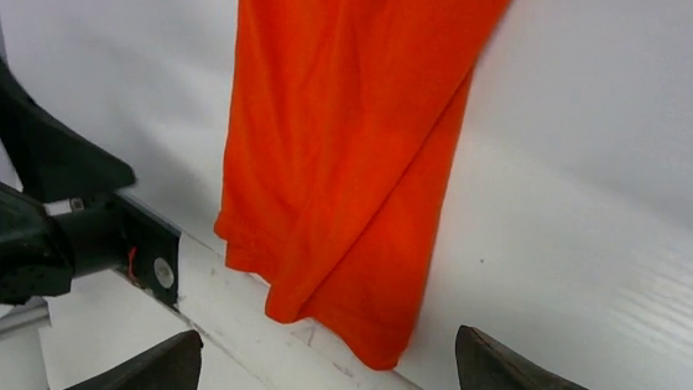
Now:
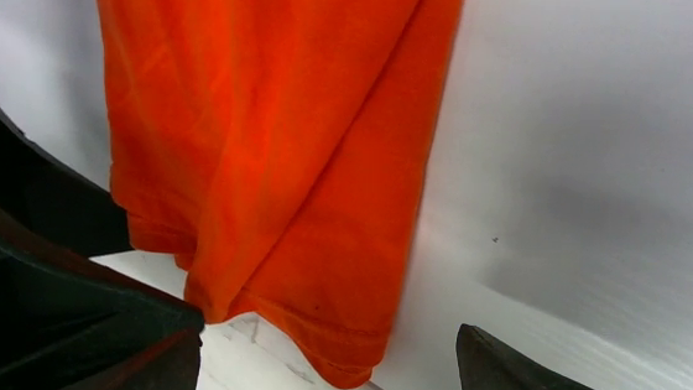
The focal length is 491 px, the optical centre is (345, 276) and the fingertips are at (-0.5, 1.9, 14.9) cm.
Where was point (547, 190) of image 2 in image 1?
[523, 224]
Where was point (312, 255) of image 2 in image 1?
[362, 272]
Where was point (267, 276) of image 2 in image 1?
[329, 288]
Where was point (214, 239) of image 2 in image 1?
[292, 262]
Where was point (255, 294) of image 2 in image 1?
[318, 301]
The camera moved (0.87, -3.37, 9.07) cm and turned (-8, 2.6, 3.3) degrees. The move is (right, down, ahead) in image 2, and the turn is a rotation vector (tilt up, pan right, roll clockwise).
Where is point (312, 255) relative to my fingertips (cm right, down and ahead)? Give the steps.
Same point in image 1: (362, 272)
Lens distortion: small
Without the rotation = (362, 272) rotated by (8, -2.6, -3.3) degrees = (338, 203)
Disparity in y = 203 - 255 = -52 px
Pixels from centre = 203 - 276 = -73 px
Depth = (focal length * move down - pixels from centre * move ahead) / disparity = (491 * (-3.37) - (-73) * 9.07) / (-52) = (-1654.67 - (-662.11)) / (-52) = -992.56 / (-52) = 19.1 cm
Right of the camera = (x - centre x) * depth / focal length = (312 - 345) * 19.1 / 491 = -1.3 cm
Down from the camera = (y - centre y) * depth / focal length = (255 - 276) * 19.1 / 491 = -0.8 cm
Offset = (right, down, depth) - fingertips = (-1.3, -0.8, 19.1) - (-0.5, 1.9, 14.9) = (-0.8, -2.7, 4.2) cm
Between the fingers? no
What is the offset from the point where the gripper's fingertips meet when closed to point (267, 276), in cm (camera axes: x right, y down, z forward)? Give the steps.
Same point in image 1: (329, 288)
Lens distortion: small
Without the rotation = (329, 288) rotated by (8, -2.6, -3.3) degrees = (305, 221)
Disparity in y = 221 - 276 = -55 px
Pixels from centre = 221 - 276 = -55 px
Depth = (focal length * move down - pixels from centre * move ahead) / disparity = (491 * (-3.37) - (-55) * 9.07) / (-55) = (-1654.67 - (-498.85)) / (-55) = -1155.82 / (-55) = 21.0 cm
Right of the camera = (x - centre x) * depth / focal length = (267 - 345) * 21.0 / 491 = -3.3 cm
Down from the camera = (y - centre y) * depth / focal length = (276 - 276) * 21.0 / 491 = 0.0 cm
Offset = (right, down, depth) - fingertips = (-3.3, 0.0, 21.0) - (-0.5, 1.9, 14.9) = (-2.8, -1.9, 6.1) cm
Between the fingers? no
